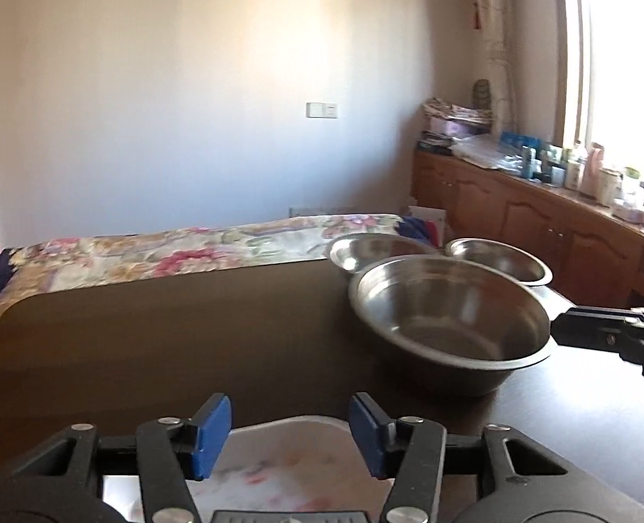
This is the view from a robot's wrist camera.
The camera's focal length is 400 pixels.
[request] From this vantage point, how far off is the spot at pixel x=552, y=37? Round it.
[reply] approx. 1.5 m
[request] For this image, determine the depth of the flowered bedspread at x=183, y=251. Round it.
[reply] approx. 1.2 m
[request] Which would the camera see as farther away: the shiny flat steel plate at x=290, y=466 or the spot at pixel x=207, y=117?
[reply] the spot at pixel x=207, y=117
[request] How far from the camera would you say the spot at pixel x=518, y=82 is? Round it.
[reply] approx. 1.8 m
